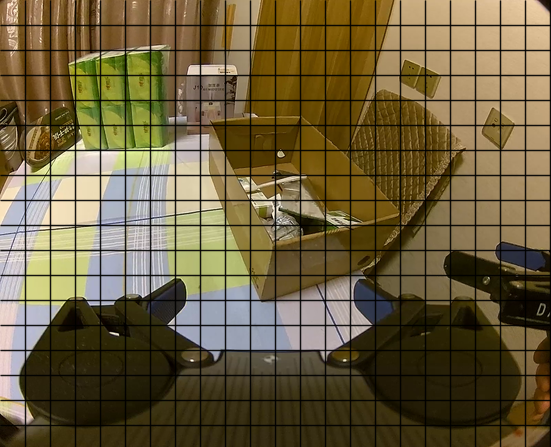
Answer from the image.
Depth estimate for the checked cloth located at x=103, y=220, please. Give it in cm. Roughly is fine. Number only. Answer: 42
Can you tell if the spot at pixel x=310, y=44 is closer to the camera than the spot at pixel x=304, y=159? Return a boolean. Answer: False
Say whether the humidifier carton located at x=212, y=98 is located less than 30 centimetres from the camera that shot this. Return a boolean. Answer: False
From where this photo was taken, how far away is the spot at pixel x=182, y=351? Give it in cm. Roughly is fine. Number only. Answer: 6
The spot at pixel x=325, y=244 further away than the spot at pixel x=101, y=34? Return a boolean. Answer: False
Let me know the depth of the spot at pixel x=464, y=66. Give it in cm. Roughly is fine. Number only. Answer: 50
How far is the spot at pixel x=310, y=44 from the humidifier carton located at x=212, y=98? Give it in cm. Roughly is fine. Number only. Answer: 40
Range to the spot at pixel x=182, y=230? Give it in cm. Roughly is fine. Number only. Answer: 44
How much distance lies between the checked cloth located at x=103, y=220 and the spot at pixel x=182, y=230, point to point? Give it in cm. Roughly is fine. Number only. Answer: 16
